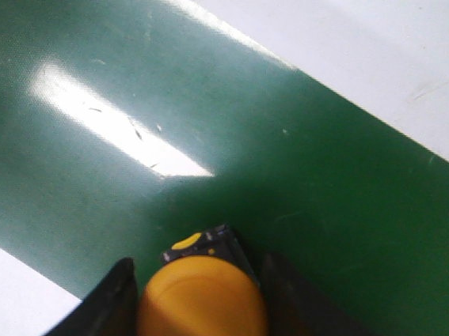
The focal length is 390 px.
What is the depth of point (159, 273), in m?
0.106
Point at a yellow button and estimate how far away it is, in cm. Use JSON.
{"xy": [202, 320], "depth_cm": 9.7}
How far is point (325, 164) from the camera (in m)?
0.185
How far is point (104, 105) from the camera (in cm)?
18.9
